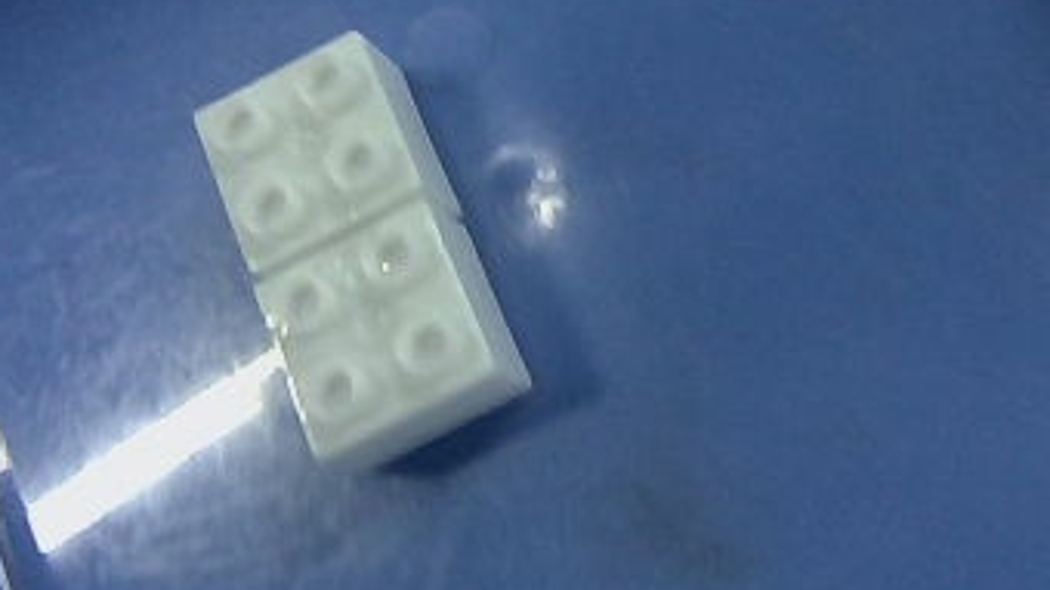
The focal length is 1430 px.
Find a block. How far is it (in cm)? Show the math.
Location: (390, 332)
Opposite edges: (288, 379), (490, 293)
Size in the image = sqrt((490 - 288)**2 + (379 - 293)**2) = 220 px
Real size ~ 3.4 cm
Depth = focal length * real size / size in the image = 1430 * 3.4 / 220 = 22.1 cm
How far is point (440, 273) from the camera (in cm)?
22.5
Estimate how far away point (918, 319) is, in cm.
22.9
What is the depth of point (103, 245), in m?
0.261
